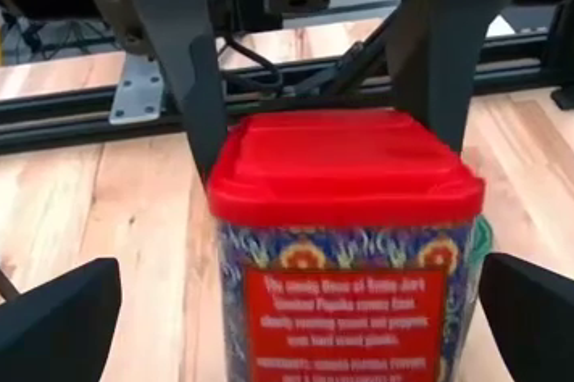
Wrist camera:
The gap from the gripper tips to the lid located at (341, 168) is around four centimetres.
